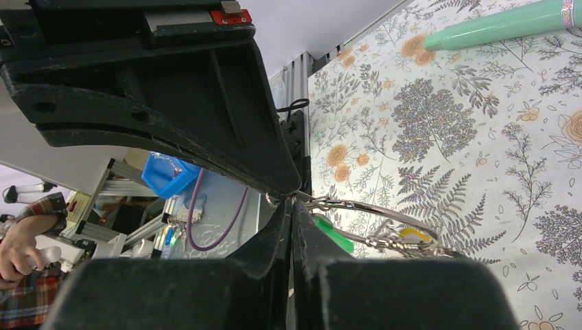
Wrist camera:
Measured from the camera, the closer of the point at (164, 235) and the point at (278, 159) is the point at (278, 159).
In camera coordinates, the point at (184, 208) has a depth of 79.6 cm.
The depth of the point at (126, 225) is 261.6 cm.
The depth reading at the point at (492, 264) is 27.5 cm.
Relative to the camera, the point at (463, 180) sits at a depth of 33.0 cm.
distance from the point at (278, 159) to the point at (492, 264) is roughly 24.7 cm
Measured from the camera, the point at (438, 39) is 42.5 cm away.
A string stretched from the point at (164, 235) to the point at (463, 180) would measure 74.1 cm.
